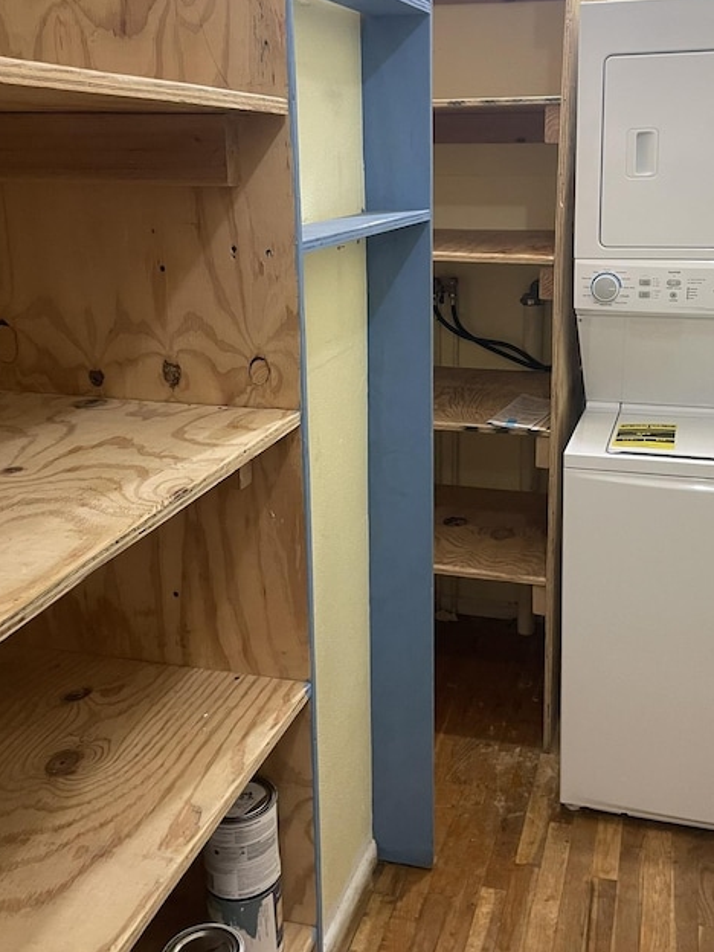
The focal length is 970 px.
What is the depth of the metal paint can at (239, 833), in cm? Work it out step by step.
Edges: (251, 780), (257, 896)
Physical span ≈ 15.1 cm
Apparent span = √((257 - 251)² + (896 - 780)²) = 116 px
Depth = focal length × physical span / apparent span = 970 × 15.1 / 116 = 126.3 cm
